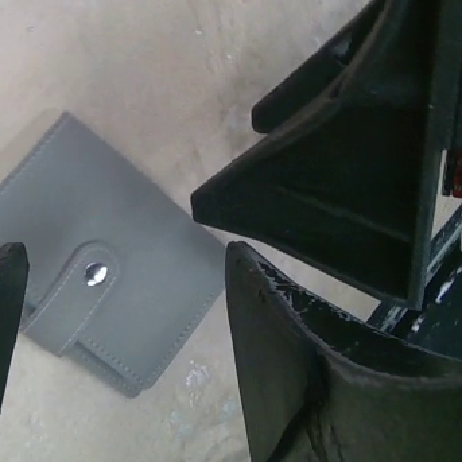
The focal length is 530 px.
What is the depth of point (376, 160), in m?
0.140
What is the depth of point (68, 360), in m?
0.230
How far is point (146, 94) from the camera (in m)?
0.246
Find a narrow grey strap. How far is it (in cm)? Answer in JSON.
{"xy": [85, 282], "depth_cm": 22.8}
